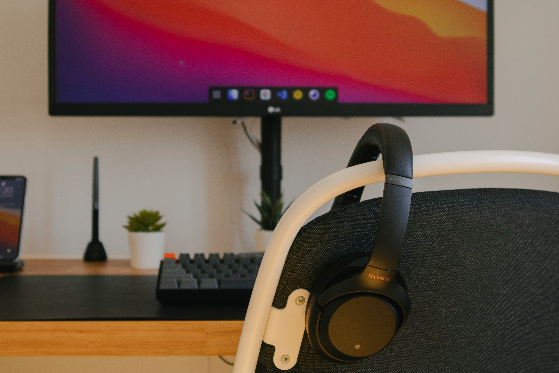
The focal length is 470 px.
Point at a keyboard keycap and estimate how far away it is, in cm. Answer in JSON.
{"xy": [237, 283], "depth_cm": 63.8}
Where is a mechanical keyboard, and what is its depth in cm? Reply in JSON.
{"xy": [208, 278], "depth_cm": 64.6}
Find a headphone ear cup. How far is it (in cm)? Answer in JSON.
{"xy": [359, 325], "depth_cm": 35.1}
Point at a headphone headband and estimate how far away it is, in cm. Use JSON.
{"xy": [392, 189], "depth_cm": 33.9}
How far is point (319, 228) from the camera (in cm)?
36.5
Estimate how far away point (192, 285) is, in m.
0.625
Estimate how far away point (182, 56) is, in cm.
96.7
